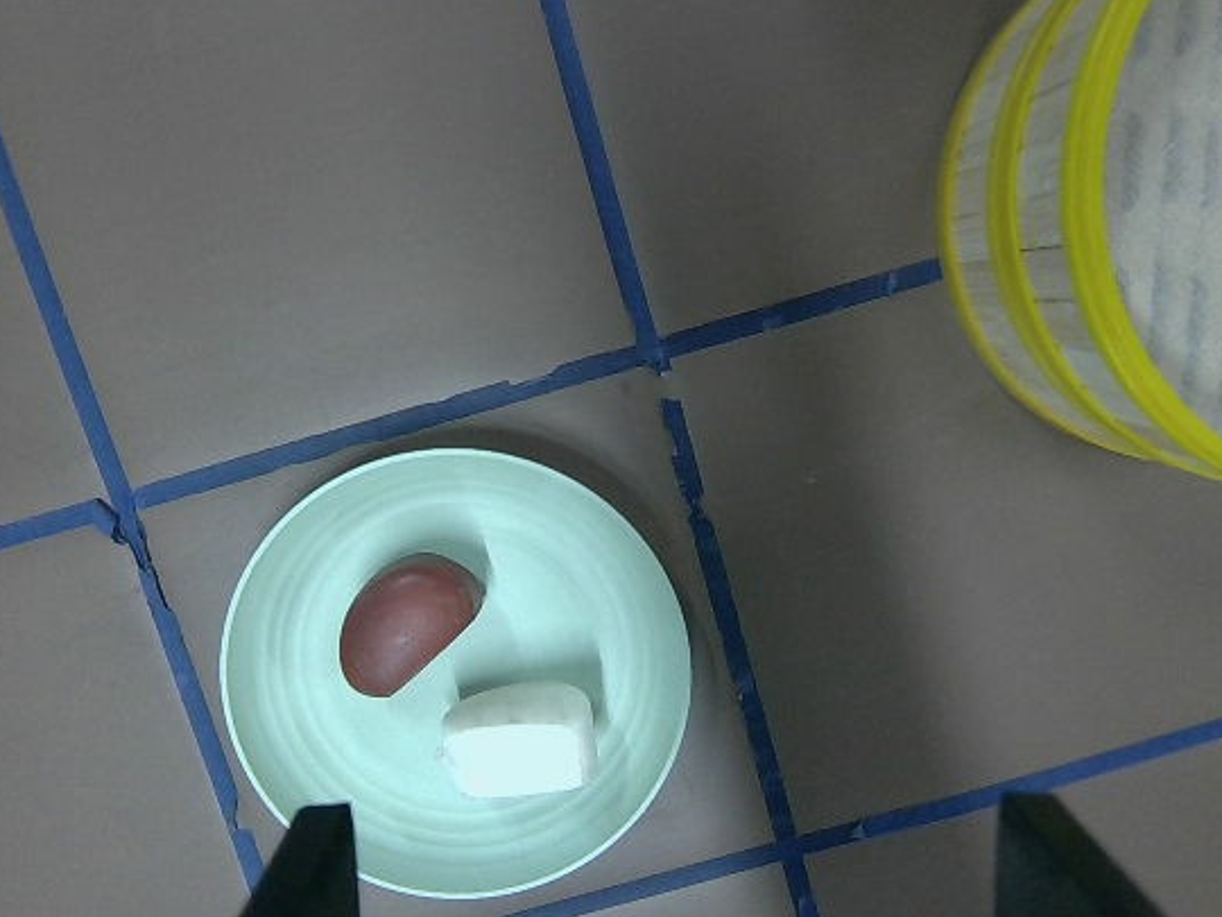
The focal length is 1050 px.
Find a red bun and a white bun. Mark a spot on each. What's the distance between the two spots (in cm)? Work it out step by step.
Red bun: pixel (410, 623), depth ≈ 42.5 cm
White bun: pixel (519, 739), depth ≈ 43.0 cm
Gap in the image plane ≈ 6.5 cm
Depth gap = 43.0 − 42.5 = 0.5 cm
Straight-line distance = √(gap in the image plane² + depth gap²) = √(6.5² + 0.5²) = 6.5 cm
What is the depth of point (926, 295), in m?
0.452
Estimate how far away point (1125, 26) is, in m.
0.321
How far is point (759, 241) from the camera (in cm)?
44.7
